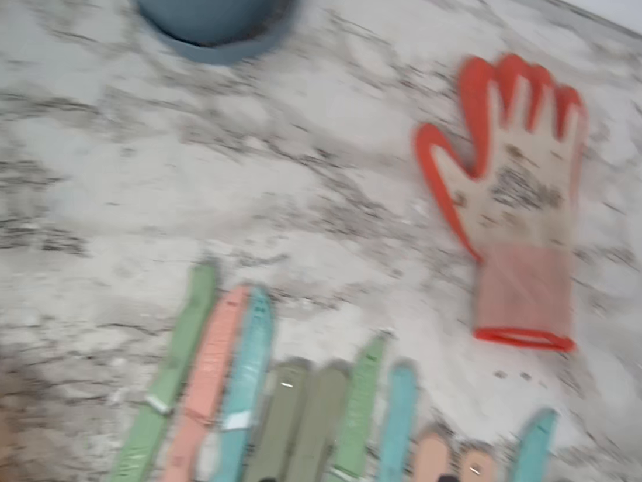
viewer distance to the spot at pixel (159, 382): 0.250 meters
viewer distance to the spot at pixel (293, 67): 0.331 meters
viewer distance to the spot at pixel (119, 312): 0.270 meters
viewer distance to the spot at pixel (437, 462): 0.237 meters
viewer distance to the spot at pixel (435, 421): 0.255 meters
